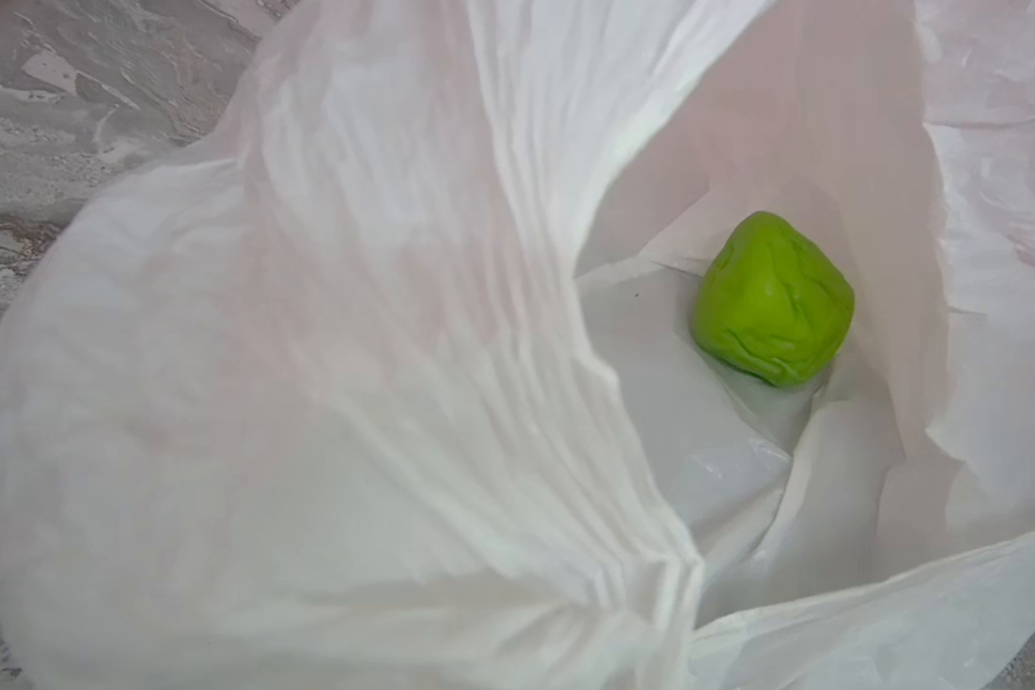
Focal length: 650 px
> What's the green fruit's width?
72 millimeters.
> Estimate the distance from the camera to the green fruit.
304 millimeters.
